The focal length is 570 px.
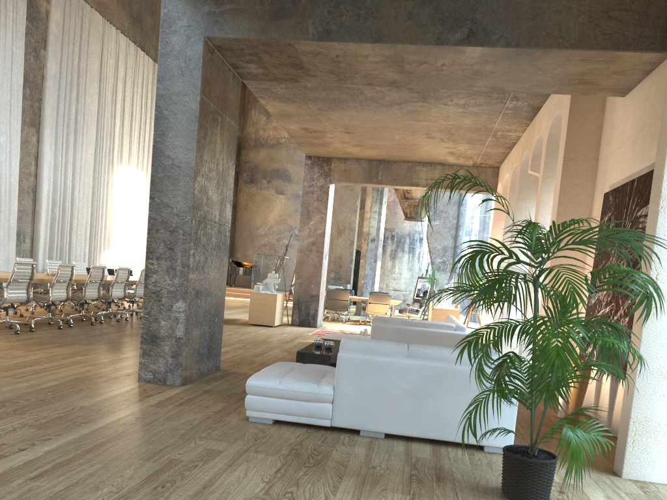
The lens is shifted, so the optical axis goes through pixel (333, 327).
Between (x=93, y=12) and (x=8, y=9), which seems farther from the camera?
(x=93, y=12)

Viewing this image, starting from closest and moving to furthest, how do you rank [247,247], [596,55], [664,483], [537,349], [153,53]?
1. [537,349]
2. [664,483]
3. [596,55]
4. [153,53]
5. [247,247]

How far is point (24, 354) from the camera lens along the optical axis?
255 inches

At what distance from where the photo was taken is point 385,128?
9999mm

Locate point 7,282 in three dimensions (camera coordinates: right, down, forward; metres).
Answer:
(-4.45, -0.61, 7.81)

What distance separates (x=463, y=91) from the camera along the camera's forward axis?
778cm

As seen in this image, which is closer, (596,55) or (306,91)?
(596,55)

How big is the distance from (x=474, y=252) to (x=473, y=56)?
2.64 meters

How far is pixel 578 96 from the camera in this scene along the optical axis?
646 centimetres

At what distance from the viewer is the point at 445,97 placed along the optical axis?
8113 mm

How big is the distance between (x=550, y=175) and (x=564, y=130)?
1033mm

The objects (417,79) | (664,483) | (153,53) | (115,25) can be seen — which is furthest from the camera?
(153,53)

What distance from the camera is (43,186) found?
1599 centimetres

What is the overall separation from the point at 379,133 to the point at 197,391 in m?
6.83

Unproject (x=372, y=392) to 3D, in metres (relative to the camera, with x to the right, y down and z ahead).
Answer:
(0.29, 0.49, 4.30)

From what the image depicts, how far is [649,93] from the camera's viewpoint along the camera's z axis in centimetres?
513

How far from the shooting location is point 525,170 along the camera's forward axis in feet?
31.2

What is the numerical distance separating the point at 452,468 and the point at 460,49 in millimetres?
3599

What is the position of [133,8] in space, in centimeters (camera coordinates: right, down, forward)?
(-700, -1116, 2000)

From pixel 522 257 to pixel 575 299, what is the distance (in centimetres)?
712

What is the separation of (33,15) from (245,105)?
13.3 metres

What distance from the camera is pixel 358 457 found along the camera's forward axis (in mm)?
3815

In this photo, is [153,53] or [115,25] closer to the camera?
[115,25]
